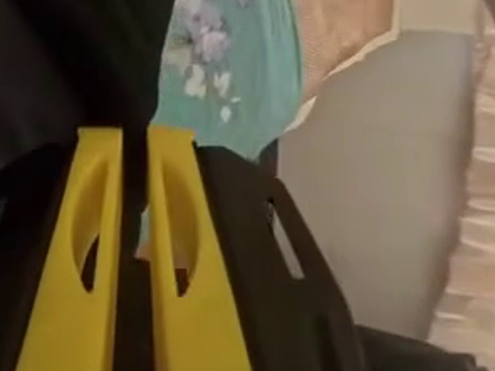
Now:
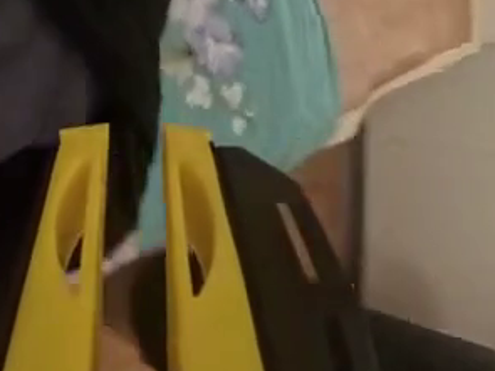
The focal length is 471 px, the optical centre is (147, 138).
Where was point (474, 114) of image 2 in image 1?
[386, 99]
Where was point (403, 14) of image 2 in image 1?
[345, 4]
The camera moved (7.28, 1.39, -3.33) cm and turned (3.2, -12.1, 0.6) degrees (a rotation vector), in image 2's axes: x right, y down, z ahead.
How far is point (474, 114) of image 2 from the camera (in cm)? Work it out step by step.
Same point in image 1: (386, 99)
Lens distortion: too large to triangulate
Estimated depth ~ 176.3 cm
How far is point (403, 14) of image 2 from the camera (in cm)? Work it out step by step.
Same point in image 1: (345, 4)
Lens distortion: too large to triangulate
Estimated depth ~ 82.2 cm
